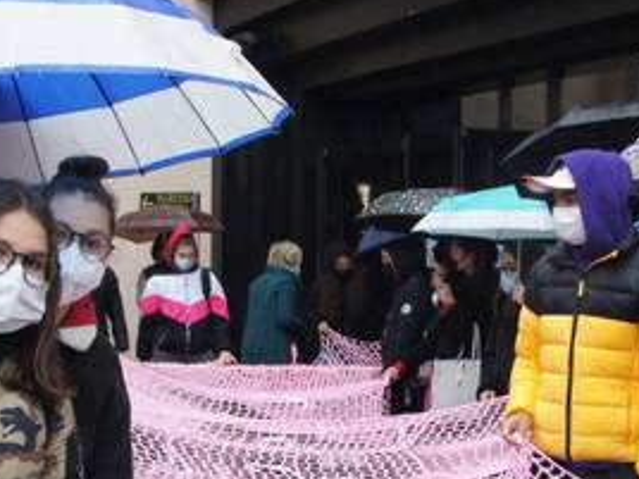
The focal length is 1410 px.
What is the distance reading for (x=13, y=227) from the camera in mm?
2295

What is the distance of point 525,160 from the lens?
634cm

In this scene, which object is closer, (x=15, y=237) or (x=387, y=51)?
(x=15, y=237)

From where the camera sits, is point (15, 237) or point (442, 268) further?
point (442, 268)

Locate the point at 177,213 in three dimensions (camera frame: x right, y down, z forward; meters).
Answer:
(-1.16, -0.21, 11.69)

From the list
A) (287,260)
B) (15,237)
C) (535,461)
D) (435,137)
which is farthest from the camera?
(435,137)

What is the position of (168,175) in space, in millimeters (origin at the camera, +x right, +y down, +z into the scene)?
(-1487, -627, 14031)

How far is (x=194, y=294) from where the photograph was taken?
29.2 feet

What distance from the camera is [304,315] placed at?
10.3 meters

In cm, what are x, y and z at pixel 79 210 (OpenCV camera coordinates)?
(-43, -5, 257)

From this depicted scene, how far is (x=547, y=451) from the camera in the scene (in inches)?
161

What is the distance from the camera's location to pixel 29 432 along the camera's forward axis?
7.54 feet

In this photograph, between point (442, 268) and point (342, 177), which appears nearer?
point (442, 268)

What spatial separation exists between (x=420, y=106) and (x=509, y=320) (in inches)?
256

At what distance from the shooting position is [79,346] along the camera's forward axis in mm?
2517

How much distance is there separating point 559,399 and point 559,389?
28 mm

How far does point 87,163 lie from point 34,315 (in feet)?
1.54

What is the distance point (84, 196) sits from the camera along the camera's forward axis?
8.50ft

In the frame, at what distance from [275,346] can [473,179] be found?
2.36 m

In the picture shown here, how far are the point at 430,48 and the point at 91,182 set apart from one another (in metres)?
8.61

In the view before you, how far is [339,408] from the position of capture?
6.53 metres

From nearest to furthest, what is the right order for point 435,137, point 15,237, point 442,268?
point 15,237
point 442,268
point 435,137

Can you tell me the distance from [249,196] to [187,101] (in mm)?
10548
